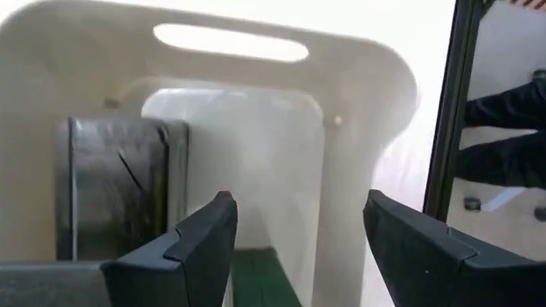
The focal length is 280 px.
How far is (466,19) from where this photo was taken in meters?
0.19

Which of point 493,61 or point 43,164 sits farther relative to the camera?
point 493,61

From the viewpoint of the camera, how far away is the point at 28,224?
9.4 centimetres

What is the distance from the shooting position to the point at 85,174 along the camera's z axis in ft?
0.26

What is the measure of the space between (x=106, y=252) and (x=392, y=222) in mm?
86

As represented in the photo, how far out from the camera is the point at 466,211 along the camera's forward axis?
1.25 m

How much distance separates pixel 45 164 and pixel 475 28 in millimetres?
258

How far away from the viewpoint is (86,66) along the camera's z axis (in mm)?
109

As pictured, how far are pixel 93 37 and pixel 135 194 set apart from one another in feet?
0.19

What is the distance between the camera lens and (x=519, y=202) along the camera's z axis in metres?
1.31

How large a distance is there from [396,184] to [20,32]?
0.20m

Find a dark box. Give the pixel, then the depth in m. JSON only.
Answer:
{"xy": [123, 189], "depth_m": 0.083}

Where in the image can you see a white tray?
(358, 102)

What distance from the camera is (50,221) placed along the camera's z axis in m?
0.10

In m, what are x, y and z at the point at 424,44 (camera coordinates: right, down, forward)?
(0.102, -0.073, 0.190)

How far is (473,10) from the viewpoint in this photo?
0.19 meters

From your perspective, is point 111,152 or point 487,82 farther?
point 487,82

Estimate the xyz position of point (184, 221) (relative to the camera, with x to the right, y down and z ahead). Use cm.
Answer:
(-2.4, 1.9, 7.8)

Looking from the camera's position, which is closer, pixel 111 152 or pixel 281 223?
pixel 111 152
